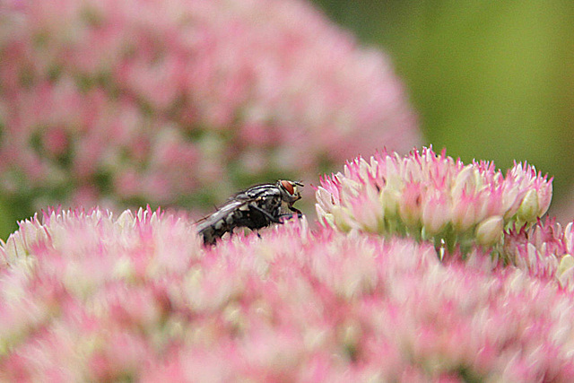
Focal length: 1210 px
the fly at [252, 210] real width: 0.4 centimeters
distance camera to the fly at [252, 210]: 12.7 centimeters
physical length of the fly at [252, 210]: 1.2 centimeters
